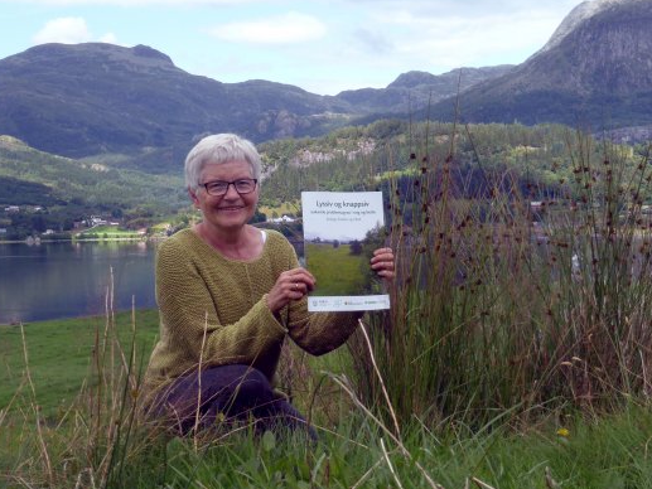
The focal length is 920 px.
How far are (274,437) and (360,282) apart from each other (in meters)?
0.69

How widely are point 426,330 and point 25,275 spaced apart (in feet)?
260

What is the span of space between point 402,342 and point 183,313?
0.83 meters

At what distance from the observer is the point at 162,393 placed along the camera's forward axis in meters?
3.30

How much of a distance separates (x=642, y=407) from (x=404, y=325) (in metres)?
0.91

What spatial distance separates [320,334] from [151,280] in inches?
2182

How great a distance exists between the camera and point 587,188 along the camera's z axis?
167 inches

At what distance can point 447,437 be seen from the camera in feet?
10.4

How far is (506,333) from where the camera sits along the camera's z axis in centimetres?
380

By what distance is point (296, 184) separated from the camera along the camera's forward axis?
14.9 feet

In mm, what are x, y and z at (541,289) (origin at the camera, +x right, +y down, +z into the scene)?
(977, 203, 4165)

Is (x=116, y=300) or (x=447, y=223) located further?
(x=447, y=223)

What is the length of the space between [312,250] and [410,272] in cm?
61

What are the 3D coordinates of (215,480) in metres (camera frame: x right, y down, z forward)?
(-0.31, 0.67, 2.64)

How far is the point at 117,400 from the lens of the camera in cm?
273

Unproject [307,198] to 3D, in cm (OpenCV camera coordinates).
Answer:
(-6, -16, 313)

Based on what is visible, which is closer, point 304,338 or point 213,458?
point 213,458

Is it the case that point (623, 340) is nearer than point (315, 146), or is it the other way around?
point (623, 340)

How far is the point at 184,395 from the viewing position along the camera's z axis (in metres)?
3.20

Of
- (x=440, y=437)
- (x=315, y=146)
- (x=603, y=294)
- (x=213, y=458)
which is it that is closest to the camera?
(x=213, y=458)

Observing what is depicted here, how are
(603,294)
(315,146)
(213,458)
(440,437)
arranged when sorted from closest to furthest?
(213,458)
(440,437)
(603,294)
(315,146)

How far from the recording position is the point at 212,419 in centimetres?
319

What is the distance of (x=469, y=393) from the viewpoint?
12.0 ft
